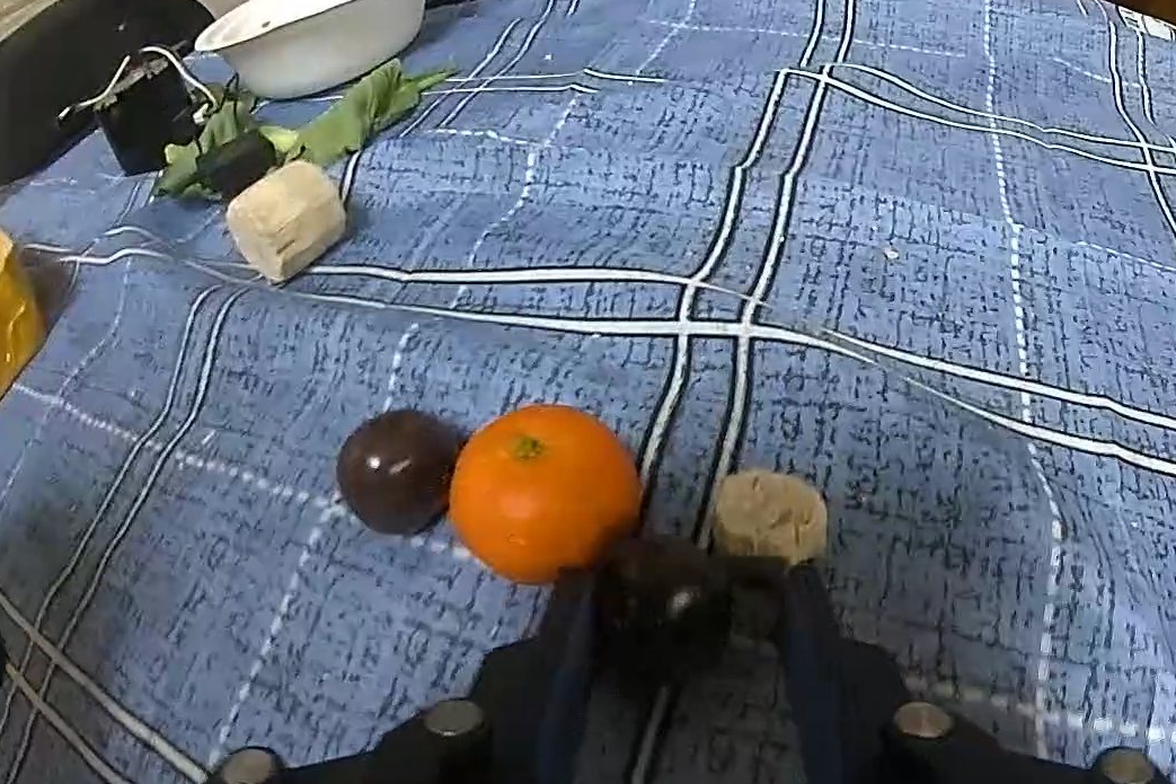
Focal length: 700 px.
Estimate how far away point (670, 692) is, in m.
0.119
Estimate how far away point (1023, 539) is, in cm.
12.9
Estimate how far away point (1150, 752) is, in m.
0.098
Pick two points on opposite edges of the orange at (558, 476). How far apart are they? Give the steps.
Physical size ≈ 3.4 cm
Opposite edges: (472, 551), (610, 432)
Apparent size = √((610 - 472)² + (551 - 432)²) = 182 px
